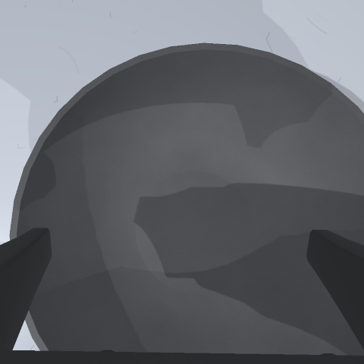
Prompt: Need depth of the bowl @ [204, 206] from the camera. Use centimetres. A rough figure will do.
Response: about 19 cm

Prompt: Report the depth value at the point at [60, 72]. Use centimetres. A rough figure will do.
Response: about 20 cm

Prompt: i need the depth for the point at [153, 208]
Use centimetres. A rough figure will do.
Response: about 19 cm

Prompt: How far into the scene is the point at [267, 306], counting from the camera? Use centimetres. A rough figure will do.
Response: about 18 cm

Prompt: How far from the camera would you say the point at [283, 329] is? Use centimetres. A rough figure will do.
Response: about 17 cm

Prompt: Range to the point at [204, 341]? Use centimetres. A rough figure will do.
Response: about 17 cm

